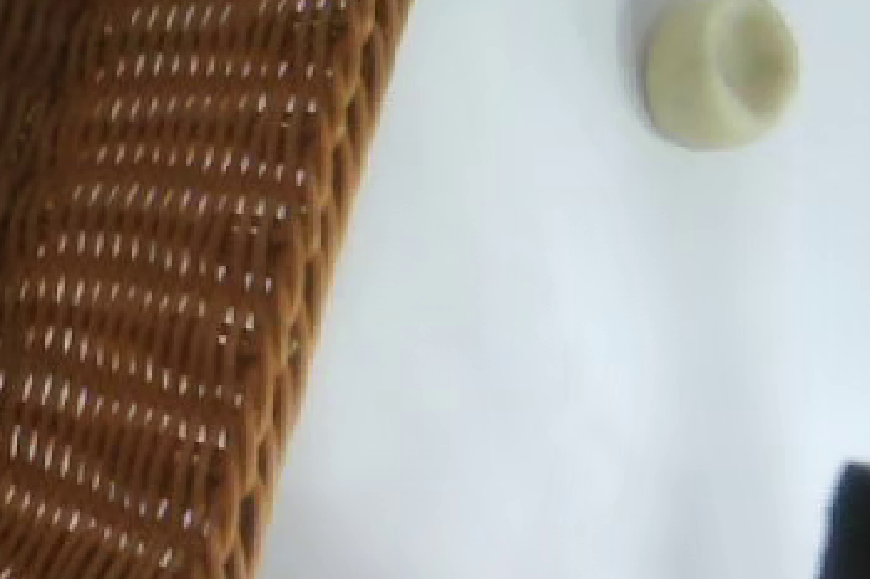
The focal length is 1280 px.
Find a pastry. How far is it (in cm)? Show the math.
Position in the image: (722, 65)
Edges: (640, 68), (799, 68)
Span in pixels = 799 - 640 = 159 px
Physical span ≈ 5.8 cm
Distance = focal length * physical span / span in pixels = 1280 * 5.8 / 159 = 46.7 cm
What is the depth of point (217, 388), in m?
0.254
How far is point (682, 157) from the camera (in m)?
0.498
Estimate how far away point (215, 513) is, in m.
0.244
